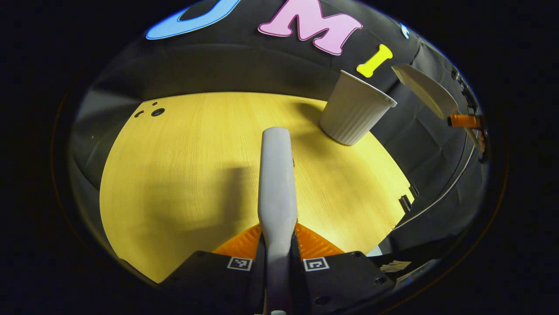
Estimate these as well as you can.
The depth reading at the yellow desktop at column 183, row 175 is 9 inches.
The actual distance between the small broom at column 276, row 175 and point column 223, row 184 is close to 7 inches.
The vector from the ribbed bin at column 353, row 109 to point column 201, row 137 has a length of 17 inches.
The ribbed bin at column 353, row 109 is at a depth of 14 inches.
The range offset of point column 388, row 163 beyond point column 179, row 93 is 3 inches.
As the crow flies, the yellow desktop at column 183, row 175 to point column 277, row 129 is 9 inches.
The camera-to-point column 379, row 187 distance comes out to 14 inches.
